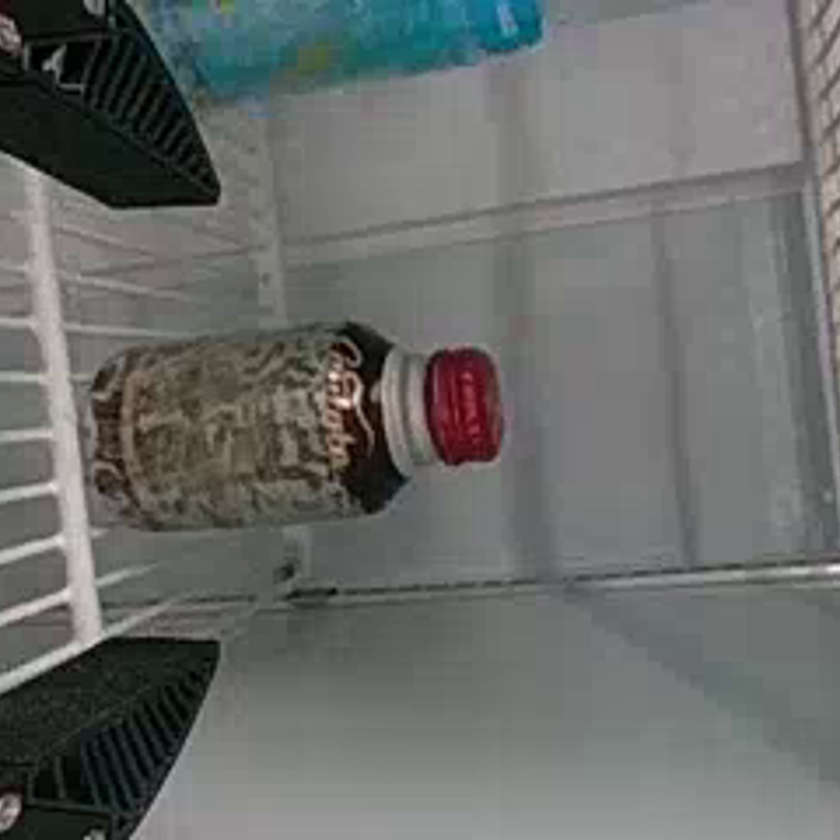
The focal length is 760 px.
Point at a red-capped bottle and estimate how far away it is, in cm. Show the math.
Location: (278, 428)
Edges: (90, 448), (497, 403)
Size in the image = √((497 - 90)² + (448 - 403)²) = 409 px
Physical size ≈ 12.9 cm
Depth = focal length × physical size / size in the image = 760 × 12.9 / 409 = 24.0 cm
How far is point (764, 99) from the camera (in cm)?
35.9
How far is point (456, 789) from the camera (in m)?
0.178
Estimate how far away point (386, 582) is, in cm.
40.1
